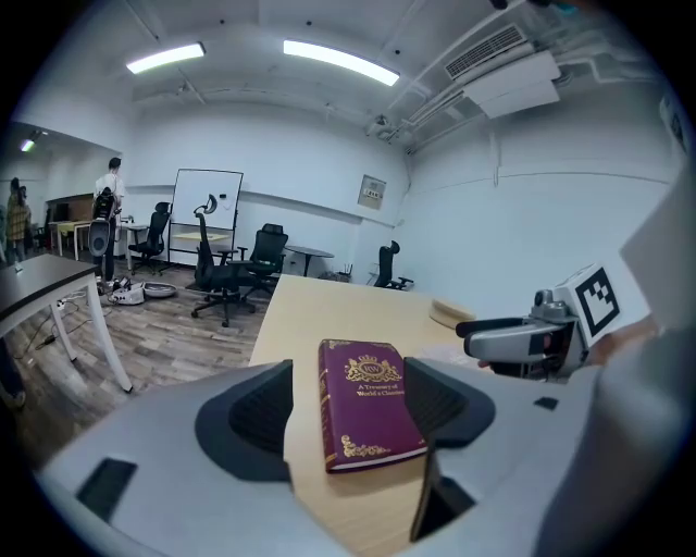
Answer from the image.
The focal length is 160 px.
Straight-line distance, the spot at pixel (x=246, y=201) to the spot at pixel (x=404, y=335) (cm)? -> 293 cm.
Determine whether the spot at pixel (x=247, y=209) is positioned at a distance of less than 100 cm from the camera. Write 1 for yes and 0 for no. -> 0
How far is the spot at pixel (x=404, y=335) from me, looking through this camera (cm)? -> 49 cm.
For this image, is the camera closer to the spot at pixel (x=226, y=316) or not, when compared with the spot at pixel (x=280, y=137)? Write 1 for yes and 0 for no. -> 1
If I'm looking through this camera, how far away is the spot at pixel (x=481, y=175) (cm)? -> 143 cm.
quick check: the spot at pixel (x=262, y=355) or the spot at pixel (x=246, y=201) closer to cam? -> The spot at pixel (x=262, y=355).
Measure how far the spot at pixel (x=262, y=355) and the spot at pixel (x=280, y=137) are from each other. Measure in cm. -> 313 cm.
